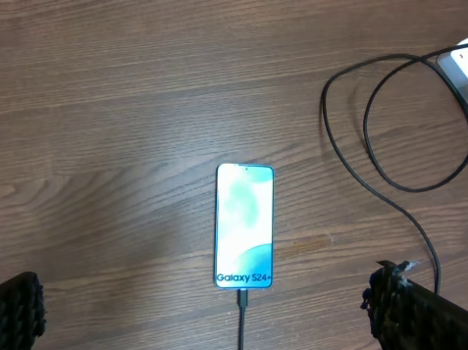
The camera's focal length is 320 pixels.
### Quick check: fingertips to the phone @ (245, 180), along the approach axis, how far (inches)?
11.8 in

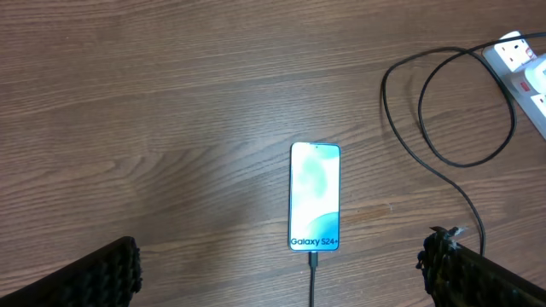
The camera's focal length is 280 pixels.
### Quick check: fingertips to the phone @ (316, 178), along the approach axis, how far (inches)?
11.2 in

